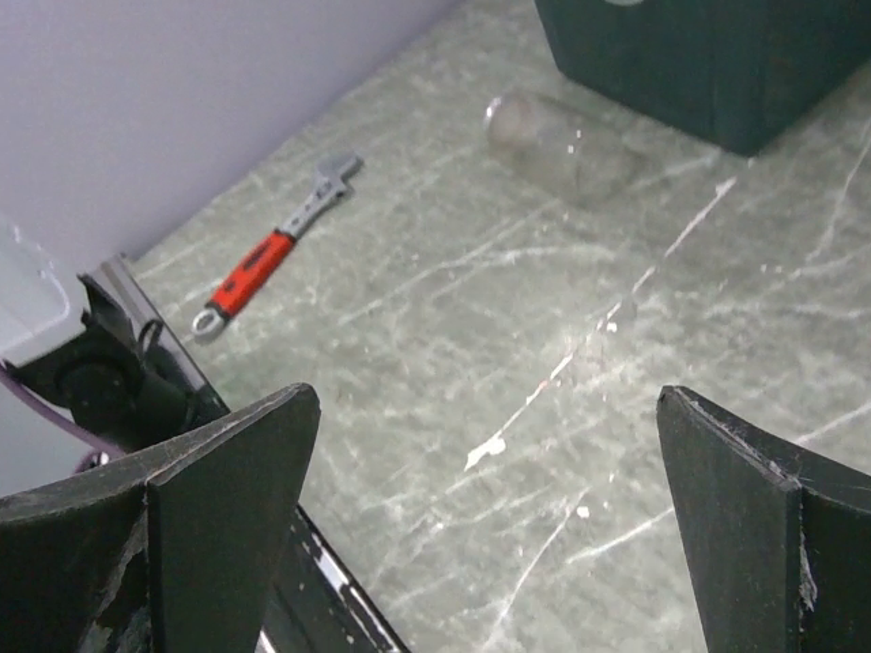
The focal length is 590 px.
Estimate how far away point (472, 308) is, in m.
0.500
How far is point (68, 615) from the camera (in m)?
0.067
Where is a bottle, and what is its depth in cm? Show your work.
Position in the image: (553, 143)
Opposite edges: (488, 110), (628, 185)
Apparent size = √((628 - 488)² + (185 - 110)²) = 159 px
True size ≈ 14.6 cm
Depth = focal length × true size / apparent size = 590 × 14.6 / 159 = 54.2 cm
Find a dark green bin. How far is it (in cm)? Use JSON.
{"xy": [721, 67], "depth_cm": 44.7}
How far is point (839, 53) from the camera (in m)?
0.487
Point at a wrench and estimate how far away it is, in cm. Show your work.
Position in the image: (336, 166)
Opposite edges: (192, 331), (356, 155)
Apparent size = √((356 - 192)² + (331 - 155)²) = 241 px
True size ≈ 25.2 cm
Depth = focal length × true size / apparent size = 590 × 25.2 / 241 = 61.7 cm
